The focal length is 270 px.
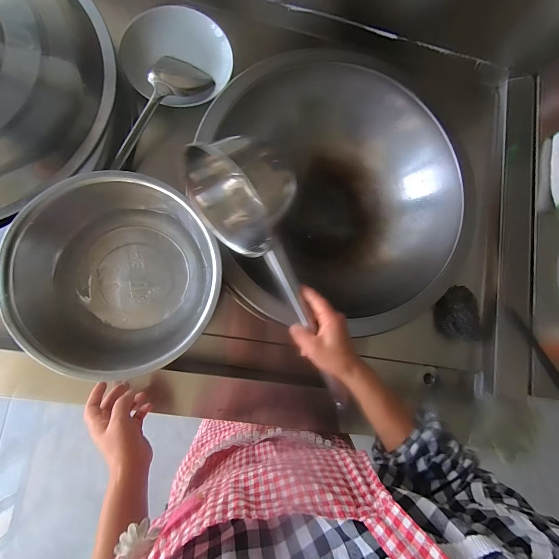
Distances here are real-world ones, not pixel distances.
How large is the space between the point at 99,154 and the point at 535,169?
2.958 feet

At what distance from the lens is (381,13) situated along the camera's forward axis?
2.412 ft

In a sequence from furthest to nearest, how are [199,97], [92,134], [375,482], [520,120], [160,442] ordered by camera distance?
1. [160,442]
2. [520,120]
3. [199,97]
4. [92,134]
5. [375,482]

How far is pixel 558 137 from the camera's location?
0.602 m

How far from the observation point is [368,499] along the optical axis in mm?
230

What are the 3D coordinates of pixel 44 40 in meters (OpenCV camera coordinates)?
(-0.393, -0.399, 0.456)

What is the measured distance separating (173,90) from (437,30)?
0.716m

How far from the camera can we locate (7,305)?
1.341 feet

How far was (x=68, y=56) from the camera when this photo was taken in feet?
1.568

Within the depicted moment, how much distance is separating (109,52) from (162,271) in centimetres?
40.6

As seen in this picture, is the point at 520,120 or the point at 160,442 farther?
the point at 160,442

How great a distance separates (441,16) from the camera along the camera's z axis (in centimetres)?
70.1

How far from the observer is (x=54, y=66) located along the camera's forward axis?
46.7 centimetres

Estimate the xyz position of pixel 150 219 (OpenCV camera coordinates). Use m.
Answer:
(-0.240, -0.113, 0.509)

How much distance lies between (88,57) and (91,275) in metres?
0.394

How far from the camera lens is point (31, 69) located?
1.485ft

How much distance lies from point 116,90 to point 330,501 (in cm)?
69.0

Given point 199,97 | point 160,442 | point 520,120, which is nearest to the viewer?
point 199,97

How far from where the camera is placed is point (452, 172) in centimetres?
59.0

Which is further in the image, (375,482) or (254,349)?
(254,349)

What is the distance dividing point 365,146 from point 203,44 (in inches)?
15.85

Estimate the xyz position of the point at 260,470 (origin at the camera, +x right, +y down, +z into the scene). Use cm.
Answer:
(-1.8, 19.0, 27.1)

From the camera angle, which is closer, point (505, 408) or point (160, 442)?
point (505, 408)
